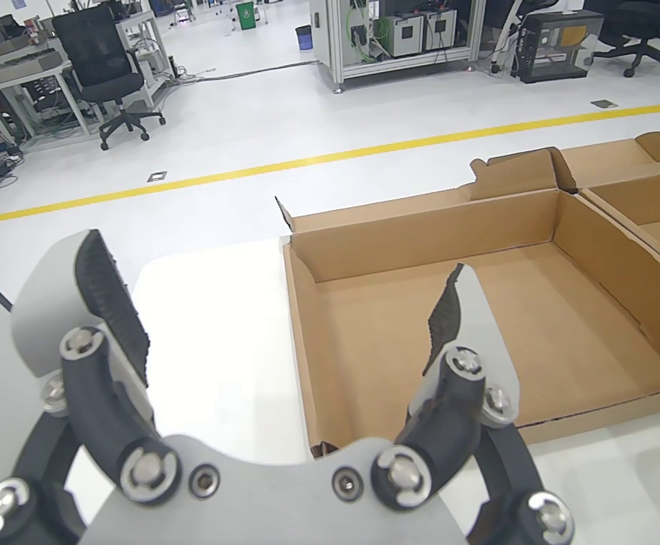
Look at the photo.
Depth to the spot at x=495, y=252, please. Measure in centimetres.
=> 43.1cm
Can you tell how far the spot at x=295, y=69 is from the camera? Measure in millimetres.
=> 3503mm
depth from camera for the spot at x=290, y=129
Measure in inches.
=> 98.1in
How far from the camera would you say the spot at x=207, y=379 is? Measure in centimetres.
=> 34.2cm
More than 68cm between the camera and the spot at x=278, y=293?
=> no
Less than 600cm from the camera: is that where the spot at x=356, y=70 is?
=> yes
